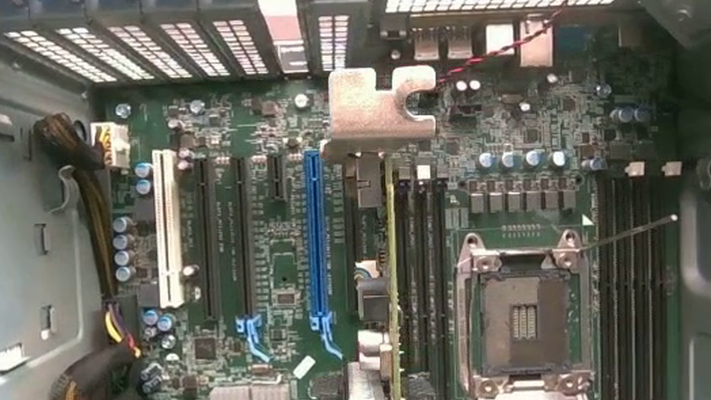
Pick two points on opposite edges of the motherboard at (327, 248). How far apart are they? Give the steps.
Real span ≈ 31.7 cm
Endpoints: (116, 248), (676, 248)
Span in the image = 676 - 116 = 560 px
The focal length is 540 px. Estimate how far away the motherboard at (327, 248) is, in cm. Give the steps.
Distance = focal length × real span / span in the image = 540 × 31.7 / 560 = 30.6 cm
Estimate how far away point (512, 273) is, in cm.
30.0
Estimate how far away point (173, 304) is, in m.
0.289
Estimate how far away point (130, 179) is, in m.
0.299
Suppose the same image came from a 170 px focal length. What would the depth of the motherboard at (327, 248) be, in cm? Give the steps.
Distance = focal length × real span / span in the image = 170 × 31.7 / 560 = 9.6 cm
